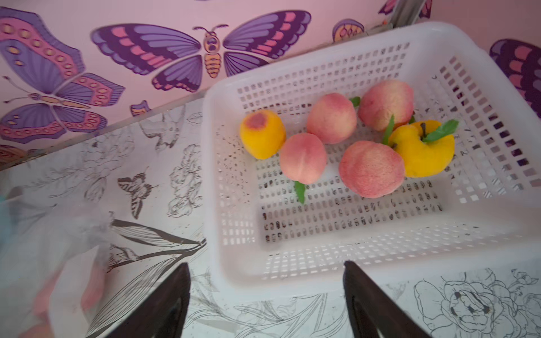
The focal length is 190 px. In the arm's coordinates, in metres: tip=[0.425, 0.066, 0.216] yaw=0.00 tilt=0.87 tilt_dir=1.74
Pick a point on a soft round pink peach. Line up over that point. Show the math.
Soft round pink peach: pixel (370, 168)
Going straight down, the gripper lands at: (290, 261)
Offset right in the image ≈ 0.102 m
Offset up in the image ≈ 0.098 m
Image right, in the arm's axes = (cos(yaw), sin(yaw)) = (cos(0.00), sin(0.00)) = (1.000, 0.000)
Image up, in the arm's axes = (-sin(yaw), cos(yaw)) = (0.000, 1.000)
Move = offset right × image right + offset up × image up = 0.102 × (1.000, 0.000) + 0.098 × (0.000, 1.000) = (0.102, 0.098) m
Goal = tip + move = (0.425, 0.066) + (0.102, 0.098) = (0.527, 0.164) m
Distance to move = √(0.102² + 0.098²) = 0.141 m
Already lined up (within 0.02 m)? 0.141 ≥ 0.02, so no
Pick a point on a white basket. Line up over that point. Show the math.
White basket: pixel (432, 229)
Going straight down, the gripper lands at: (290, 261)
Offset right in the image ≈ 0.178 m
Offset up in the image ≈ 0.036 m
Image right, in the arm's axes = (cos(yaw), sin(yaw)) = (cos(0.00), sin(0.00)) = (1.000, 0.000)
Image up, in the arm's axes = (-sin(yaw), cos(yaw)) = (0.000, 1.000)
Move = offset right × image right + offset up × image up = 0.178 × (1.000, 0.000) + 0.036 × (0.000, 1.000) = (0.178, 0.036) m
Goal = tip + move = (0.425, 0.066) + (0.178, 0.036) = (0.603, 0.102) m
Distance to move = √(0.178² + 0.036²) = 0.182 m
Already lined up (within 0.02 m)? 0.182 ≥ 0.02, so no
